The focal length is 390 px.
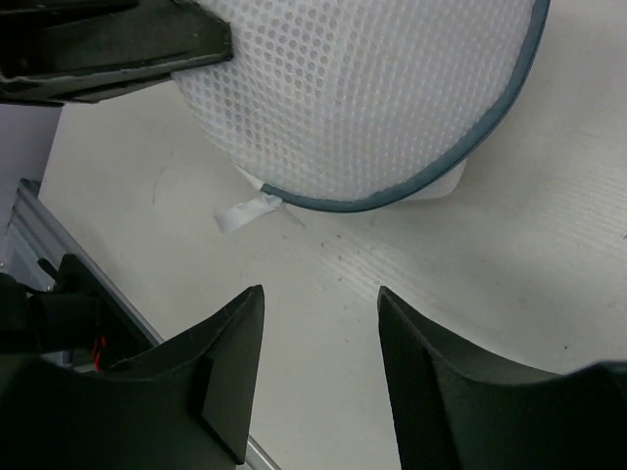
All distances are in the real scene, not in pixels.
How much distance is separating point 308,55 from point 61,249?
0.51 m

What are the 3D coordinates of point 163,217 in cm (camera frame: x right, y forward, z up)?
(-16.5, 40.1, 2.4)

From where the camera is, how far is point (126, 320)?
41.2 centimetres

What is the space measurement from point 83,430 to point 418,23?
0.494 feet

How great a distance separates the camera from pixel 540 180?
0.714 feet

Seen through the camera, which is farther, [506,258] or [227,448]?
[506,258]

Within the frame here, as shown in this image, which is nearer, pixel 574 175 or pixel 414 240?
pixel 574 175

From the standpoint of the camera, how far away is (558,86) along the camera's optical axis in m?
0.21

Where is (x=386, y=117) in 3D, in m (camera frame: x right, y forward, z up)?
(0.025, 0.149, 0.048)

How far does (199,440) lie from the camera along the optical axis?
0.08 m

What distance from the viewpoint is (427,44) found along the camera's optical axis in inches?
5.56

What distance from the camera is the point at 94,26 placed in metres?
0.14

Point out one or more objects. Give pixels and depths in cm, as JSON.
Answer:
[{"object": "small white tag", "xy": [245, 210], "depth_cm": 17.8}, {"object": "bag", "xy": [362, 88], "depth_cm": 14.3}]

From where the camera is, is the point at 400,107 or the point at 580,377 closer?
the point at 580,377

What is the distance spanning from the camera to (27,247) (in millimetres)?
563

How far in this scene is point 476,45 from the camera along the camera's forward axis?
14.7 centimetres

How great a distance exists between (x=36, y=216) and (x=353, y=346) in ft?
1.73

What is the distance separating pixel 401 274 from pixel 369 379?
0.253 ft
